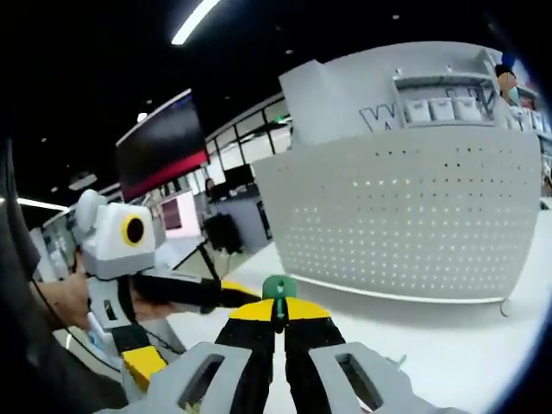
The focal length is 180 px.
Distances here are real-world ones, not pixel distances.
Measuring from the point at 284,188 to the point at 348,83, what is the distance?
8.738ft

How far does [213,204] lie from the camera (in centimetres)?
299.9

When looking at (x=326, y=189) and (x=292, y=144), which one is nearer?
(x=326, y=189)

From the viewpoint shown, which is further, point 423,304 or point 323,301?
point 323,301

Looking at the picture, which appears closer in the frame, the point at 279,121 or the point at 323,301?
the point at 323,301

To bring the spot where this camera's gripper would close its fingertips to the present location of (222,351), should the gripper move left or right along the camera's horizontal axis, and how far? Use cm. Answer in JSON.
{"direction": "left", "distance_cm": 3.2}

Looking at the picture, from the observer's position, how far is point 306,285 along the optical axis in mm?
509

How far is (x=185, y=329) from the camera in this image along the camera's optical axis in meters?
0.408

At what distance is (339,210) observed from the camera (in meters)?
0.373

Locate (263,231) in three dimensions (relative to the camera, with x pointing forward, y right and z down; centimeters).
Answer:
(255.4, -22.2, 24.8)

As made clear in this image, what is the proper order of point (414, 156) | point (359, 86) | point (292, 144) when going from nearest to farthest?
point (414, 156), point (359, 86), point (292, 144)

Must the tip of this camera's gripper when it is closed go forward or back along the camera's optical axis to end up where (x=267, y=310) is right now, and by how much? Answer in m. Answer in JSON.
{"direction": "back", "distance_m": 0.039}

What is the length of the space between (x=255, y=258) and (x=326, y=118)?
2.441 metres

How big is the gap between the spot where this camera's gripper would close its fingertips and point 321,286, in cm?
40.1

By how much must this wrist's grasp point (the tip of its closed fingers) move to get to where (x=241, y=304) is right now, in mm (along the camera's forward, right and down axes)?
(47, -52, 42)

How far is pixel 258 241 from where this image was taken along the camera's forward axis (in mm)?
2682

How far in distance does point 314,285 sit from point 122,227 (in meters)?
0.497

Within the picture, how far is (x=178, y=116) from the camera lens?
58.0 cm

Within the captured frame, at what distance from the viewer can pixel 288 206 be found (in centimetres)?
46.0

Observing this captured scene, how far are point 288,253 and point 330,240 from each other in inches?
6.26

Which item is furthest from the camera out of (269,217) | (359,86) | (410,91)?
(359,86)

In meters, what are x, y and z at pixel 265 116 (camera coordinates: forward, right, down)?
(3.746, -0.322, -2.211)

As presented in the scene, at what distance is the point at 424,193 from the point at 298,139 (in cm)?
272.0

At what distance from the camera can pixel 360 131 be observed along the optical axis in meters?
2.317

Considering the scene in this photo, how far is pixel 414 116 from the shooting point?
1.334 meters

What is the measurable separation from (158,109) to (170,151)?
0.223 meters

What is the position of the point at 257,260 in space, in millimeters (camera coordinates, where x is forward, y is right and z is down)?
(735, -90, 190)
